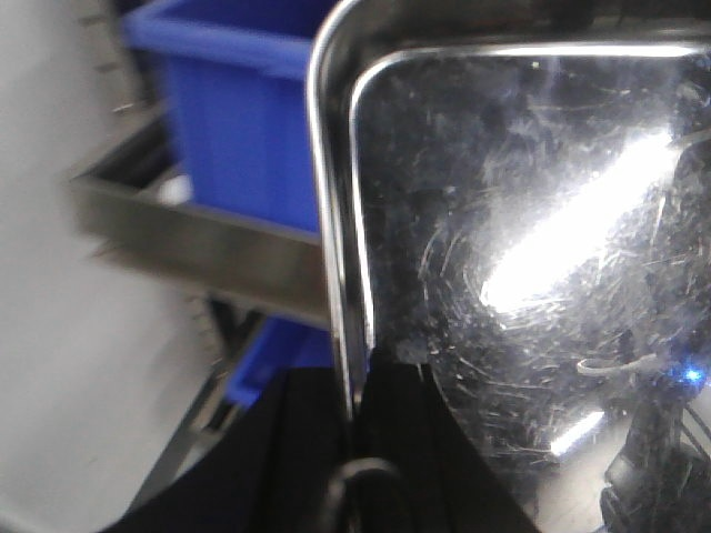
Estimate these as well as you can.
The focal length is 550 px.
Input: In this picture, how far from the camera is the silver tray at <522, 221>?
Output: Roughly 15.1cm
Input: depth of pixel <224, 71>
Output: Roughly 39.5cm
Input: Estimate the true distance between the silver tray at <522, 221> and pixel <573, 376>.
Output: Roughly 4.4cm
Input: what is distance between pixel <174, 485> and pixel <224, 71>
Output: Roughly 36.4cm
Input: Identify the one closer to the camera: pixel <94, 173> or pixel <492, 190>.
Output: Pixel <492, 190>
